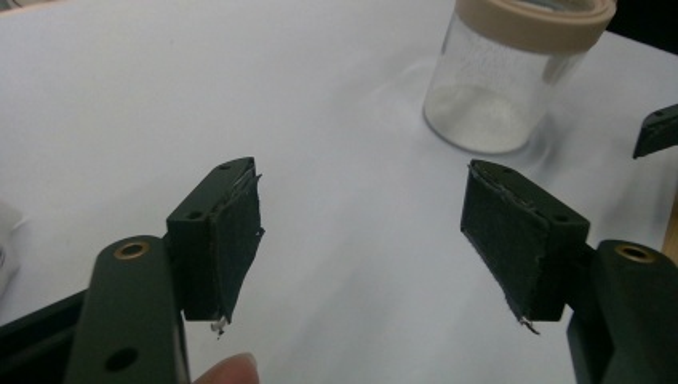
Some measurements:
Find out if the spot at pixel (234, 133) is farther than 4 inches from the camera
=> yep
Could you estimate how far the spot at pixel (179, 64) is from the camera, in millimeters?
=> 280 millimeters, roughly.
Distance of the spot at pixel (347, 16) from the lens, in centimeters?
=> 36 centimeters, roughly.
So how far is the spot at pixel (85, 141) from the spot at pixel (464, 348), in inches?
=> Looks like 10 inches.
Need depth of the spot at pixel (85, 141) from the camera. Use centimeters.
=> The depth is 22 centimeters.
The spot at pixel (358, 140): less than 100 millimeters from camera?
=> nope
